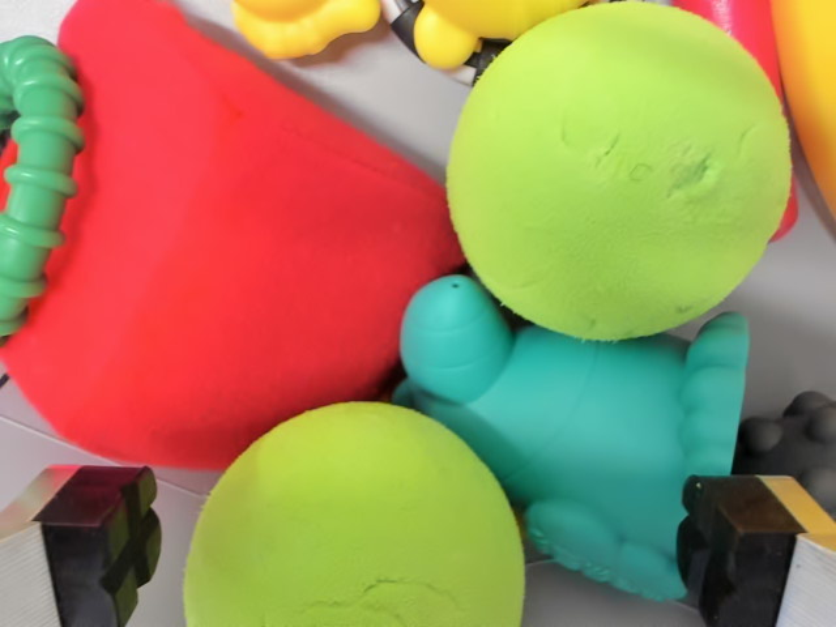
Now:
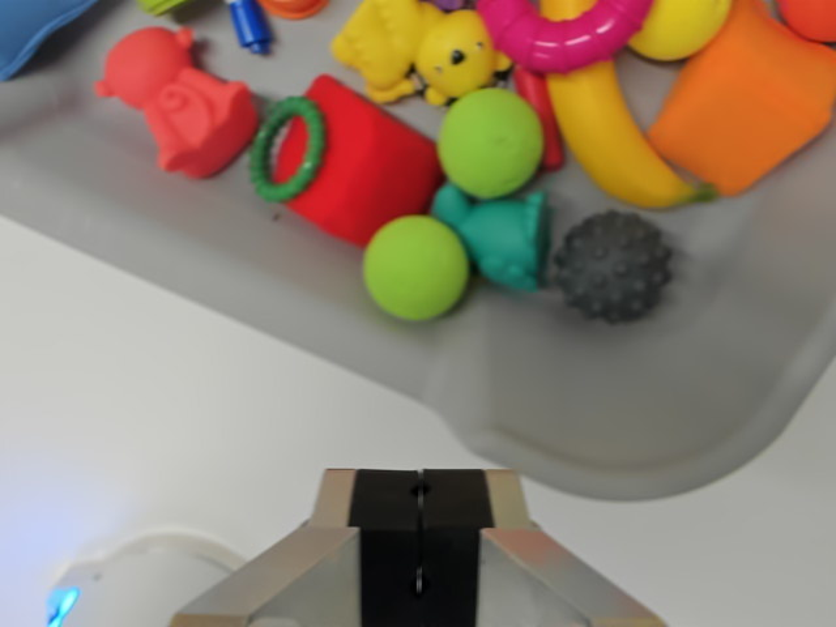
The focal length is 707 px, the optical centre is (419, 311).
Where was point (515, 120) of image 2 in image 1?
[729, 102]
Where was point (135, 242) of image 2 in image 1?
out of view
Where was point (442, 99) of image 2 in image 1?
[462, 45]
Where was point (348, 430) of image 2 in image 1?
out of view
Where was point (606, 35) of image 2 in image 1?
out of view
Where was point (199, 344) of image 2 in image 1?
out of view
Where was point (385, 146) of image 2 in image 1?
[275, 196]
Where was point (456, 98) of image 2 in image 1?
[505, 41]
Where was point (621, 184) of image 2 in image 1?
out of view
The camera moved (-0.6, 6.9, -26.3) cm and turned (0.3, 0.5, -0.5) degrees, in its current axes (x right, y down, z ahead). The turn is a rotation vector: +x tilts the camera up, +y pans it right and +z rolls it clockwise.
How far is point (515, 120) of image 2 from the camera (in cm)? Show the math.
In image 1: (729, 102)
Lens distortion: small
Without the rotation = (729, 102) rotated by (-0.3, -0.5, 0.5) degrees = (723, 109)
Disparity in x = 723 - 515 = 208 px
Pixels from centre = 723 - 419 = 304 px
Depth = (focal length × move right - pixels from centre × move ahead) / disparity = (707 × (-0.6) - 304 × (-26.3)) / 208 = (-424.2 - (-7995.2)) / 208 = 7571 / 208 = 36.4 cm
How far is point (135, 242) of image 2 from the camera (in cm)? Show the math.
In image 1: out of view, so can't triangulate
Depth ≈ 37.3 cm
